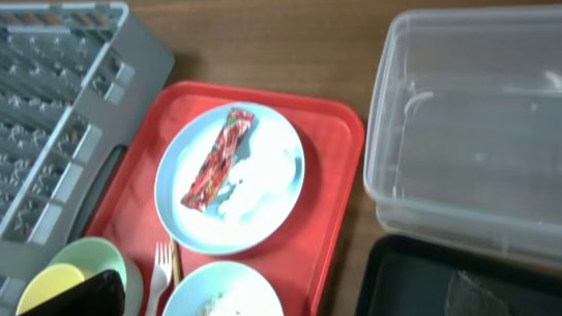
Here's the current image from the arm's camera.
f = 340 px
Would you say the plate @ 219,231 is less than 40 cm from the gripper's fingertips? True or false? true
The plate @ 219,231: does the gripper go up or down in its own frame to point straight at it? down
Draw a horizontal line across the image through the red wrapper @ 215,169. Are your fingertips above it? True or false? false
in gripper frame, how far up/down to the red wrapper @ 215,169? down by 9.5 cm
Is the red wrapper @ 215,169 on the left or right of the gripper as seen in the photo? left
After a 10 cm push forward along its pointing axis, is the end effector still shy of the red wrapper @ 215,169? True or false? true
